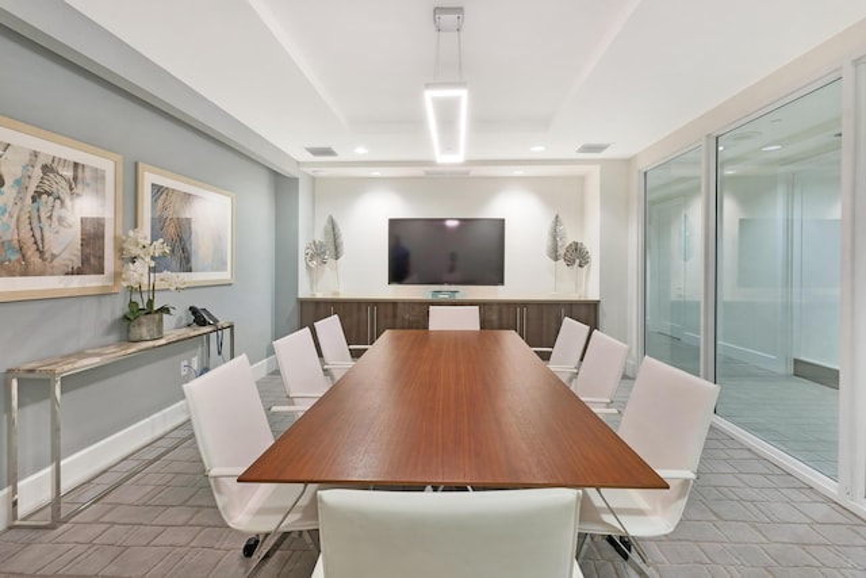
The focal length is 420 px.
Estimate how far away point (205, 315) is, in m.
3.426
